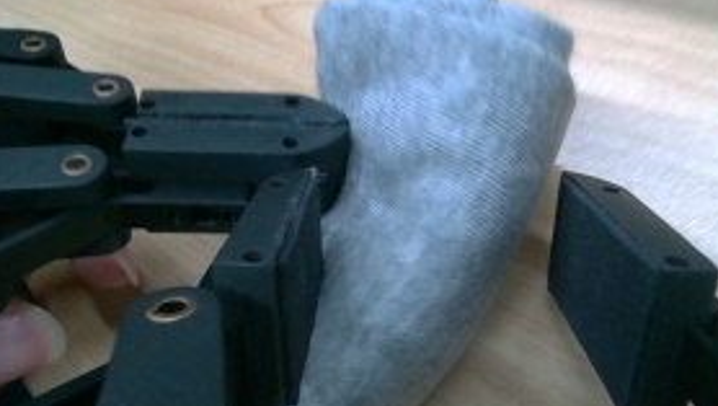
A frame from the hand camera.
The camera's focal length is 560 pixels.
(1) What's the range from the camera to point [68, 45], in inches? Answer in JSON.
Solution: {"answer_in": 10.4}
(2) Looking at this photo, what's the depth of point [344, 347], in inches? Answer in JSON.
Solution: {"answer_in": 3.3}
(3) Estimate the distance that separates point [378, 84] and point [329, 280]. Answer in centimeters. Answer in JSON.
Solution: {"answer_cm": 3.2}
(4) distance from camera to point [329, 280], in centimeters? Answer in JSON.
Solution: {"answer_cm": 8.9}
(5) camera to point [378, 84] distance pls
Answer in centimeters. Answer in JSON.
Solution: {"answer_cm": 8.8}
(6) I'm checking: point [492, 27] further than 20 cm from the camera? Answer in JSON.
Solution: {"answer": false}
